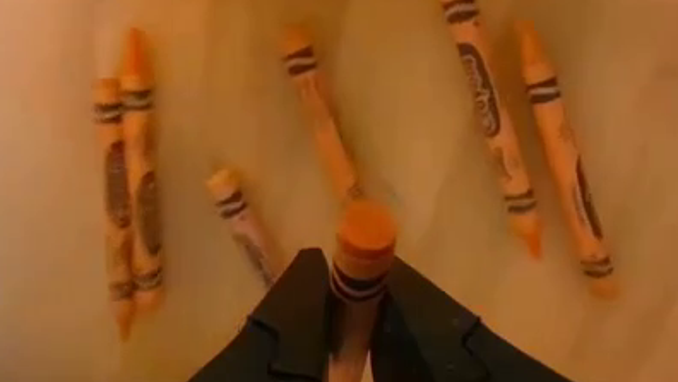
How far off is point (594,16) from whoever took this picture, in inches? 6.4in
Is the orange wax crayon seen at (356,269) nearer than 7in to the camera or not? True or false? true
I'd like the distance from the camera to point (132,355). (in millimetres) 201mm
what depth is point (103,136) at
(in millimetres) 167mm
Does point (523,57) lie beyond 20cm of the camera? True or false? false
